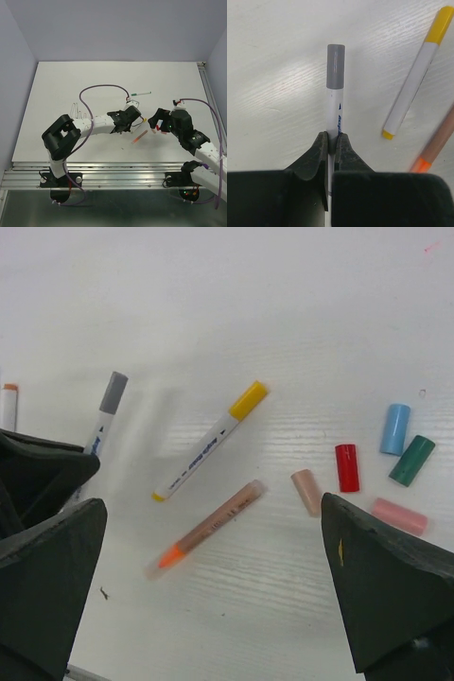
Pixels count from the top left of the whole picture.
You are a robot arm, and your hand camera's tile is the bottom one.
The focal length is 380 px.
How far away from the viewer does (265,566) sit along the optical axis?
0.260 metres

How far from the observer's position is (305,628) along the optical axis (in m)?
0.245

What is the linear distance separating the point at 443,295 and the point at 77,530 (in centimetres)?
24.0

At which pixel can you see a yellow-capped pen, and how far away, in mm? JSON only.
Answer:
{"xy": [212, 439], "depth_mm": 279}

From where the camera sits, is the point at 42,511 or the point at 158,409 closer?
the point at 42,511

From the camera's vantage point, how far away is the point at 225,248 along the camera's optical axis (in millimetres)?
292

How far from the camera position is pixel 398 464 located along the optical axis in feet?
0.735

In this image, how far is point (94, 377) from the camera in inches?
13.46

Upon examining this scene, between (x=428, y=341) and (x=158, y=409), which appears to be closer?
(x=428, y=341)

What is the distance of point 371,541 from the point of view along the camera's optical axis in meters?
0.098

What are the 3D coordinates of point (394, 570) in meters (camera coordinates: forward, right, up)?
(0.085, 0.038, -0.027)

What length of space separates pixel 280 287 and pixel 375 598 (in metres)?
0.236

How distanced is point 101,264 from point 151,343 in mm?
106

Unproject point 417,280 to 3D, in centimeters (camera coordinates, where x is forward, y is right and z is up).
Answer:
(23.1, 11.8, 10.8)

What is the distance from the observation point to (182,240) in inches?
12.23

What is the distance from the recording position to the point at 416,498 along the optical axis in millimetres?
223

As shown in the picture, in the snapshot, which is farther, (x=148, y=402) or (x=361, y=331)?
(x=148, y=402)

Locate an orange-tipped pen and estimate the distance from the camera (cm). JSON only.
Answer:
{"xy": [212, 526], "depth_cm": 27.7}

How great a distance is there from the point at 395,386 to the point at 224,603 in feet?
0.622
